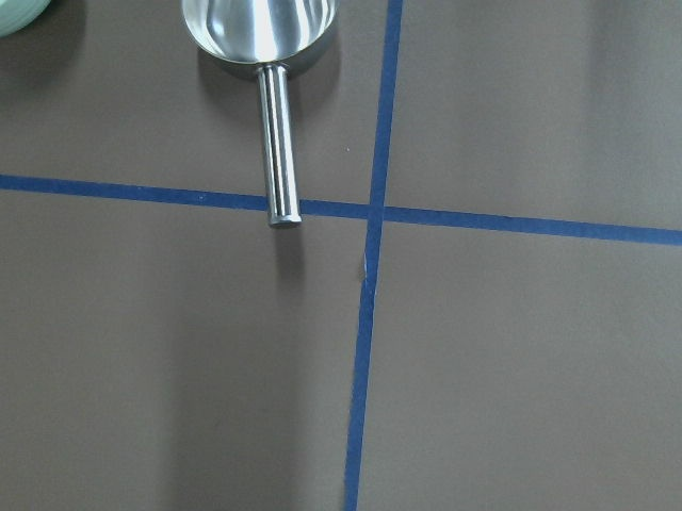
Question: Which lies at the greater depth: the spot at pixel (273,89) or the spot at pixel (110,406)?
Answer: The spot at pixel (110,406).

